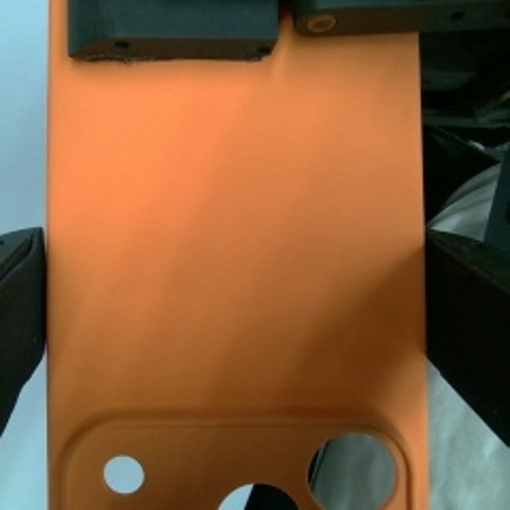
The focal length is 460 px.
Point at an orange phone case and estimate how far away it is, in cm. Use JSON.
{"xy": [236, 217], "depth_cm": 9.0}
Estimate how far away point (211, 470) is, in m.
0.088
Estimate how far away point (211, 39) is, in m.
0.082
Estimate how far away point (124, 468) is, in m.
0.224
